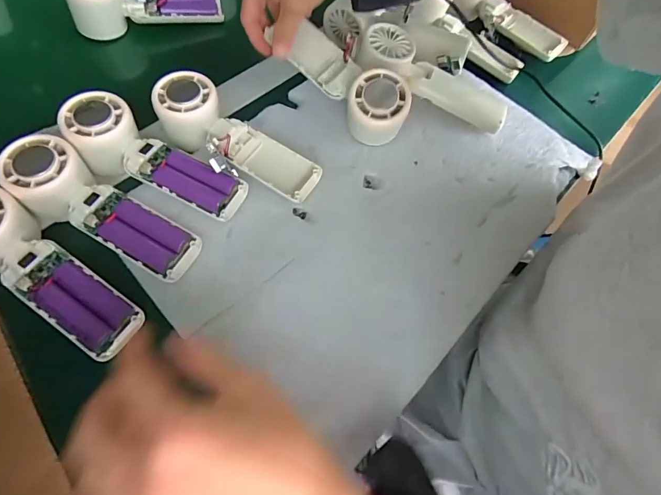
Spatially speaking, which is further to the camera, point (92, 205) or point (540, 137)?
point (540, 137)

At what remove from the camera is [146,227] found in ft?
1.04

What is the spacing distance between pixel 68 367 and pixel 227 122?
23.0 cm

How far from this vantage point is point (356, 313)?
0.32 metres

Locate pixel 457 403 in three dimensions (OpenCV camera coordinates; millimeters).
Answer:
(115, 138, 373)

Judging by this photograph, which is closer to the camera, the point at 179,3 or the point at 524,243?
the point at 524,243

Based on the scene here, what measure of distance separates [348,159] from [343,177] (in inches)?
0.80

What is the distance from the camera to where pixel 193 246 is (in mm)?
318

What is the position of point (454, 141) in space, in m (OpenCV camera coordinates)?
(0.126, -0.109, 0.400)

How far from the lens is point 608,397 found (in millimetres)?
202

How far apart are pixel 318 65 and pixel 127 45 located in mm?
255

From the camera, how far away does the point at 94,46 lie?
0.46m

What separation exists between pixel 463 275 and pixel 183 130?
10.95 inches

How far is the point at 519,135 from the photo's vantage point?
40.8 centimetres

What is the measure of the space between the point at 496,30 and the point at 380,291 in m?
0.36

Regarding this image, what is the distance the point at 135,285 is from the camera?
31.3cm

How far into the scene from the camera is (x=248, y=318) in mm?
308

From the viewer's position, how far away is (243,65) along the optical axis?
51.5cm

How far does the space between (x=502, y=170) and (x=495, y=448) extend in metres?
0.24

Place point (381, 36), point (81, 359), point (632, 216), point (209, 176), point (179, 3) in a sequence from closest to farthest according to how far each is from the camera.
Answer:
point (632, 216), point (81, 359), point (209, 176), point (381, 36), point (179, 3)

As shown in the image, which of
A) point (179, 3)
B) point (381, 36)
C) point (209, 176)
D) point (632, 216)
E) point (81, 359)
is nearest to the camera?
point (632, 216)

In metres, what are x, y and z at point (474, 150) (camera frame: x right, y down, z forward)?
(0.145, -0.099, 0.395)

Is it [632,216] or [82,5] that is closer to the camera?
[632,216]
